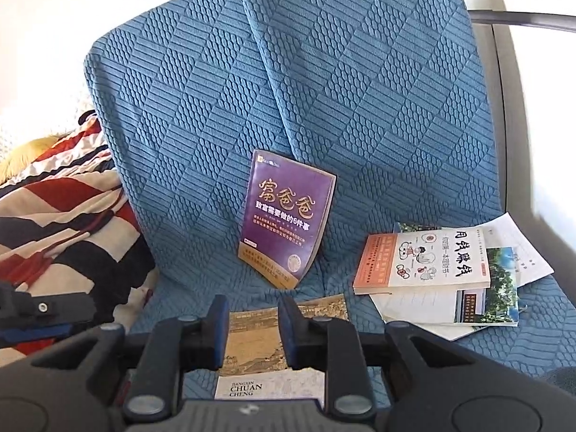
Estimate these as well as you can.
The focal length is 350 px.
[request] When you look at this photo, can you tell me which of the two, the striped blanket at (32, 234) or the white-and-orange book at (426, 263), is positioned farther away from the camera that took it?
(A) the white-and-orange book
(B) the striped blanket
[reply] B
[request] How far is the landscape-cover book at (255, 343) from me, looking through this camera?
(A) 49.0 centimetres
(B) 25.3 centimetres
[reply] A
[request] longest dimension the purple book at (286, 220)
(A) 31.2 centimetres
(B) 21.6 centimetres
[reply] B
